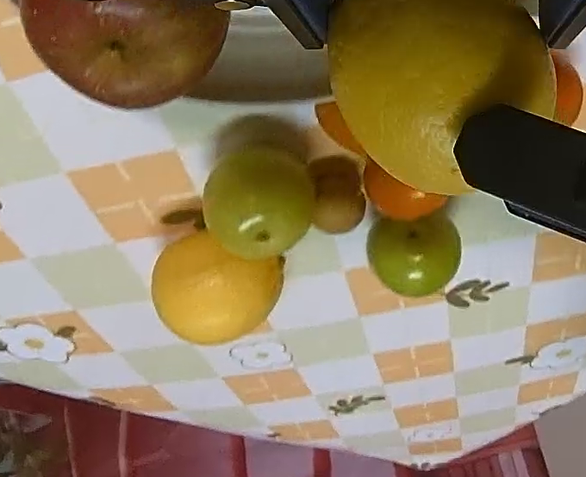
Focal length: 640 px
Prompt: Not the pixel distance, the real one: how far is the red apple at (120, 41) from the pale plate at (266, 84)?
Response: 0.071 metres

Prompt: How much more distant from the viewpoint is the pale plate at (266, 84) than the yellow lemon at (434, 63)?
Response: 0.097 metres

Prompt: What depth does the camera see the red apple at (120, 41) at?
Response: 0.160 metres

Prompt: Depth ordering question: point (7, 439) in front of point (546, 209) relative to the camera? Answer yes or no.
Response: no

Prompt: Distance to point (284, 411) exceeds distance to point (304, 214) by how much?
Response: 0.250 metres

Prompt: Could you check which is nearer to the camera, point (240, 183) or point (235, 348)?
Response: point (240, 183)

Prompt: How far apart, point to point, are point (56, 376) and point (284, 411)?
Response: 0.184 metres

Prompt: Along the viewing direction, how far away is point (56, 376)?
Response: 0.447 metres

